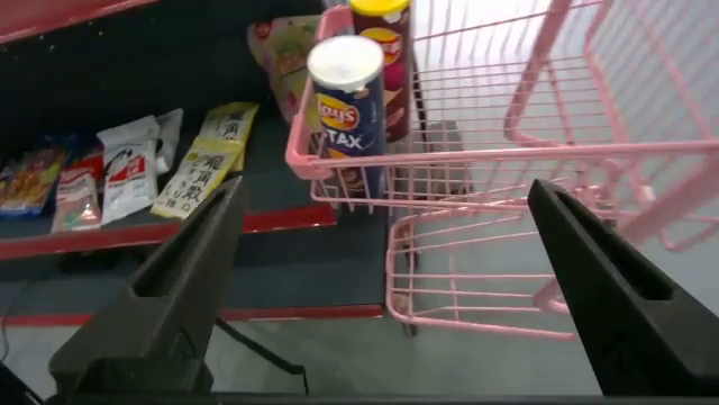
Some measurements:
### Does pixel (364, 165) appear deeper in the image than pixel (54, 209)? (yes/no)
no

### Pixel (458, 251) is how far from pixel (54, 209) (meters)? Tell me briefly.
Just about 0.99 metres.

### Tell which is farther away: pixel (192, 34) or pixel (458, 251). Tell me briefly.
Pixel (458, 251) is the more distant one.

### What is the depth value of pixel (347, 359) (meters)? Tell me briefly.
Around 0.97 metres.

